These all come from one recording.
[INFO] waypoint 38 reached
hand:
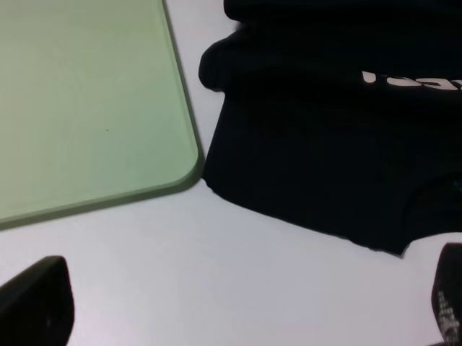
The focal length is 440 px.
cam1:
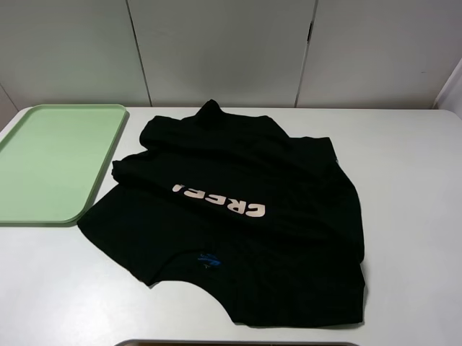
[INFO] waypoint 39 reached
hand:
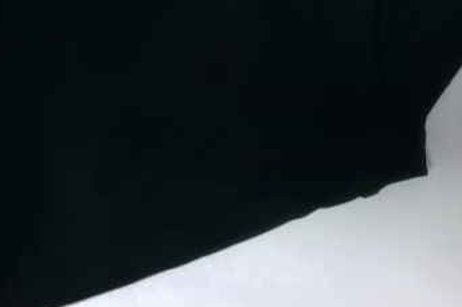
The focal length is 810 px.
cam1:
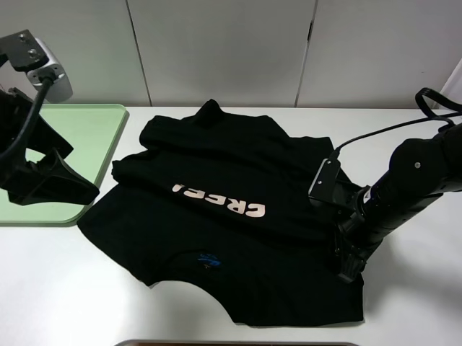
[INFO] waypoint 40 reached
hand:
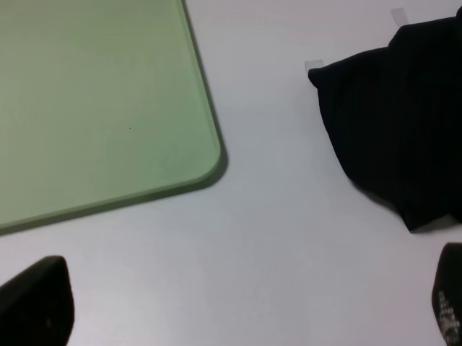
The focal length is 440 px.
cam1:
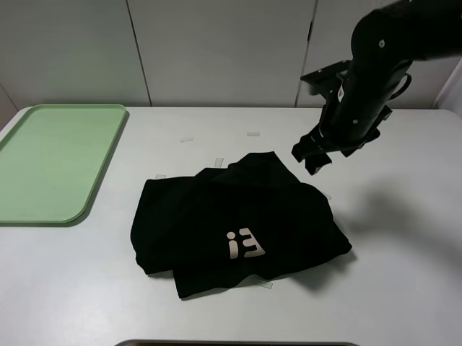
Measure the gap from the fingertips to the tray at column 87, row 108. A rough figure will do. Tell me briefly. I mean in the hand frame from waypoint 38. roughly 36 centimeters
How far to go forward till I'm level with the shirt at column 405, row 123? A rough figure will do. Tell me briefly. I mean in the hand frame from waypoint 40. 29 centimeters forward.
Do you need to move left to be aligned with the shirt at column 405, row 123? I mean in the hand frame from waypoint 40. No.
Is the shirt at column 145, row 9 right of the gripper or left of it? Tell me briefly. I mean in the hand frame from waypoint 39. Pretty sure it's left.
